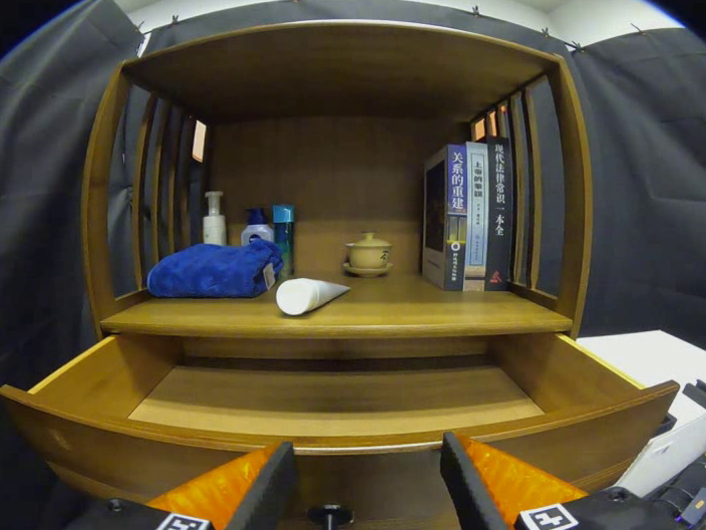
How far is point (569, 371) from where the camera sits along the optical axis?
28.2cm

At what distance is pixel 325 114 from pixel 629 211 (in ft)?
3.958

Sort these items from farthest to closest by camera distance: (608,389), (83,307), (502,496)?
(83,307), (608,389), (502,496)

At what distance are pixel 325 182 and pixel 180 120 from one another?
336 millimetres

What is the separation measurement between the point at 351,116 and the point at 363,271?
1.301 ft

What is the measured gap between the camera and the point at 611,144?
0.970m

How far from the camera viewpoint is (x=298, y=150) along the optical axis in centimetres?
66.3

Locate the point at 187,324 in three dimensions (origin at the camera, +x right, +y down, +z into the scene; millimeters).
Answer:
(-181, 68, 319)

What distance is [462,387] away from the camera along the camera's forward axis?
397 mm

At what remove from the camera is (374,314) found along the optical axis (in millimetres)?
358

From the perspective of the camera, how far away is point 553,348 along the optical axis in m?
0.319

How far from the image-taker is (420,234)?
68.6 cm

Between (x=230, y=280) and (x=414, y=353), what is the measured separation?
0.306 meters

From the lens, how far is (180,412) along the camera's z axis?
13.10 inches

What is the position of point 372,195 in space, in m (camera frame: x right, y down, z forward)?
(0.040, -0.169, 0.675)

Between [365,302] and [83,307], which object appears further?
[83,307]

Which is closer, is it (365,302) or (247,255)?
(365,302)

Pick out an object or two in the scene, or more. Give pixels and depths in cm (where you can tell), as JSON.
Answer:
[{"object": "white tube", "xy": [308, 294], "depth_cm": 34.0}, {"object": "wooden drawer", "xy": [336, 411], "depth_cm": 35.4}, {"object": "countertop", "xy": [416, 315], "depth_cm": 35.2}, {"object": "white box", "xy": [682, 406]}, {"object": "small lidded teacup", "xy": [368, 253], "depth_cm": 58.6}, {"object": "folded blue towel", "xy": [214, 270], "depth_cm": 42.8}]
